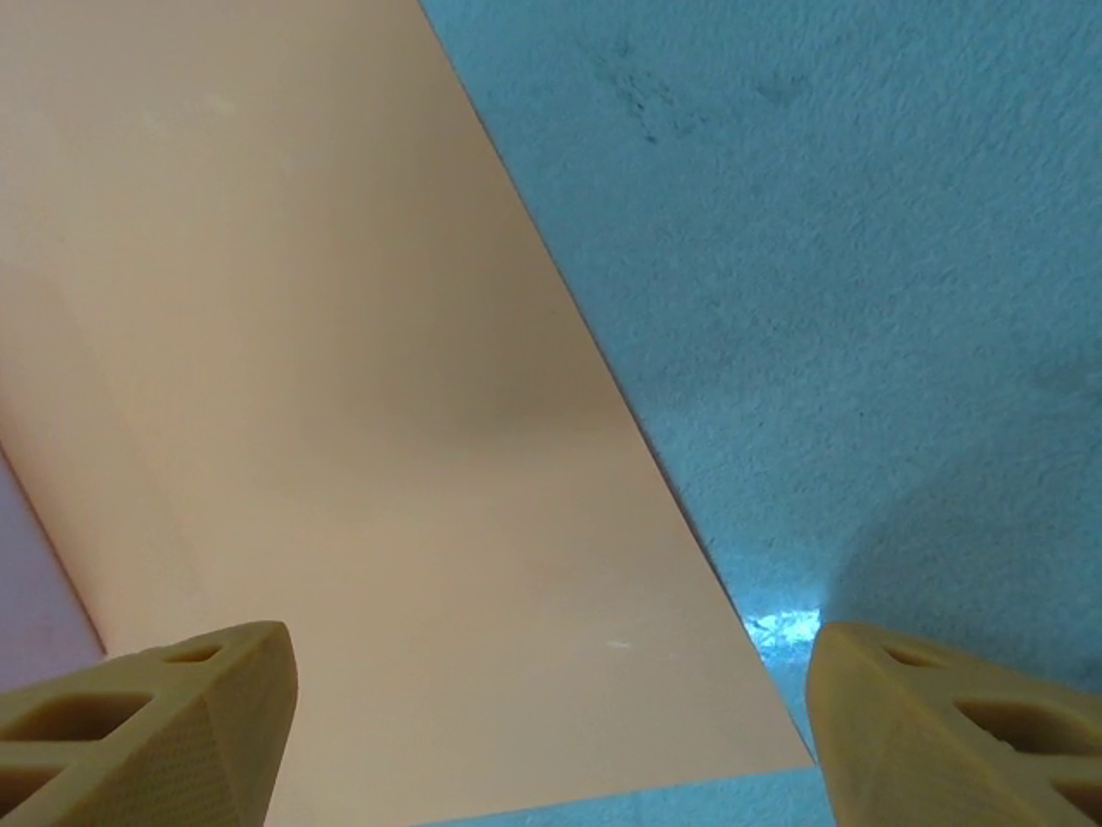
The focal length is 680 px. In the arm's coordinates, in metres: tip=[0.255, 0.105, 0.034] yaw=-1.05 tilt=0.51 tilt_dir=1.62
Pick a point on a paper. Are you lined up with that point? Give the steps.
Paper: at (307, 391)
Going straight down, the gripper lands at: (615, 580)
Offset right in the picture: about -0.066 m
Offset up in the picture: about 0.026 m
Picture right, in the arm's axes = (cos(yaw), sin(yaw)) = (cos(-1.05), sin(-1.05)) = (0.498, -0.867)
Picture up, in the arm's axes = (-sin(yaw), cos(yaw)) = (0.867, 0.498)
Move = offset right * picture right + offset up * picture up = -0.066 * (0.498, -0.867) + 0.026 * (0.867, 0.498) = (-0.010, 0.070) m
Goal = tip + move = (0.255, 0.105) + (-0.010, 0.070) = (0.245, 0.175) m
Distance to move = sqrt((-0.010)^2 + 0.070^2) = 0.071 m
Lined up (within 0.02 m)? 0.071 >= 0.02, so no
